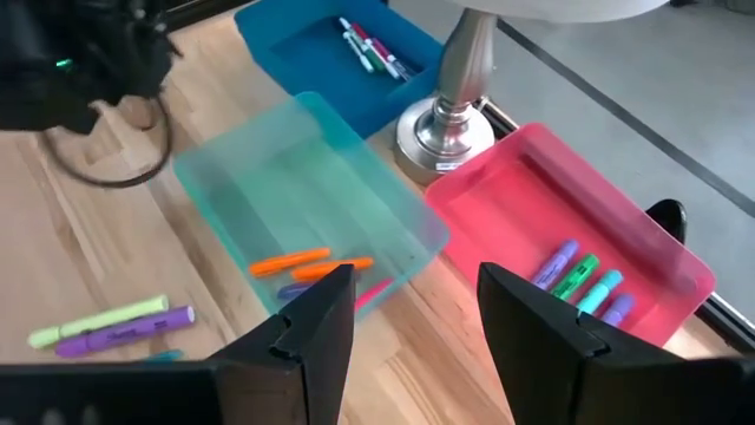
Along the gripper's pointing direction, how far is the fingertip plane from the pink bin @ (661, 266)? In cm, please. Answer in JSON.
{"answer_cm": 27.7}

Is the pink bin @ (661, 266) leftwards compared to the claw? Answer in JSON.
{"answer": false}

